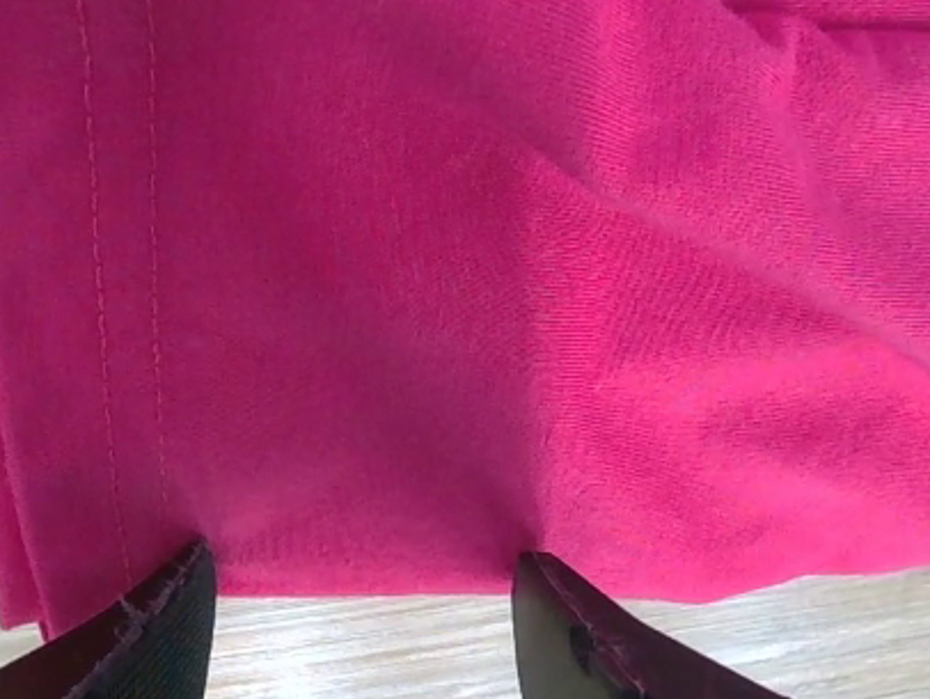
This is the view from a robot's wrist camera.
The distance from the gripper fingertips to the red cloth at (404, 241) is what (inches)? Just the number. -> 2.1
